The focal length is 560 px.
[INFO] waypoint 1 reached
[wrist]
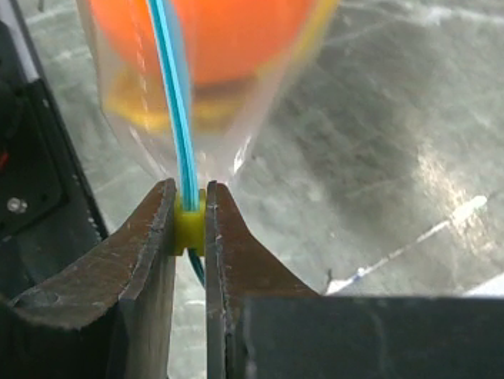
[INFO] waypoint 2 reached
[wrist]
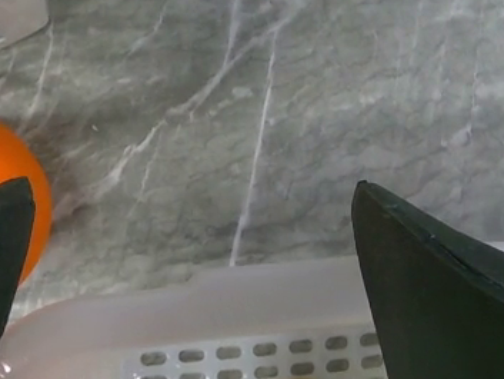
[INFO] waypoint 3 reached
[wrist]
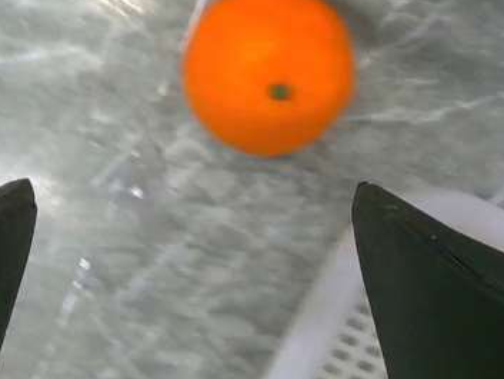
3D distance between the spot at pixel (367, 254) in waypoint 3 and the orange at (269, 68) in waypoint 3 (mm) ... 108
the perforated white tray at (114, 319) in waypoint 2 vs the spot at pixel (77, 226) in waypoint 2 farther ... spot at pixel (77, 226) in waypoint 2
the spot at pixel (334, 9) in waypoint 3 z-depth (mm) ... 286
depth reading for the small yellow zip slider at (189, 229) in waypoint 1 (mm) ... 137
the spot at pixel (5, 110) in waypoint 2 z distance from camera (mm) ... 227
